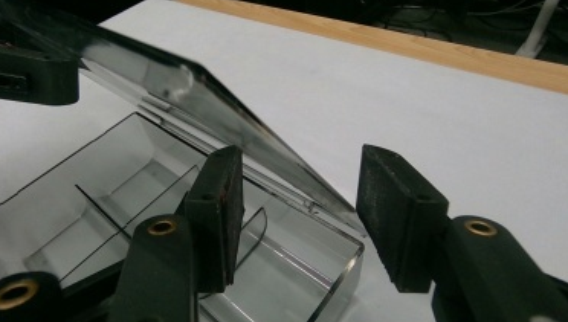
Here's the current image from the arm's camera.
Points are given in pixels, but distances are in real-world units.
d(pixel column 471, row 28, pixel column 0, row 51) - 69.9 inches
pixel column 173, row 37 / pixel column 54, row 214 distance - 10.7 inches
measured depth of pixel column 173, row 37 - 16.1 inches
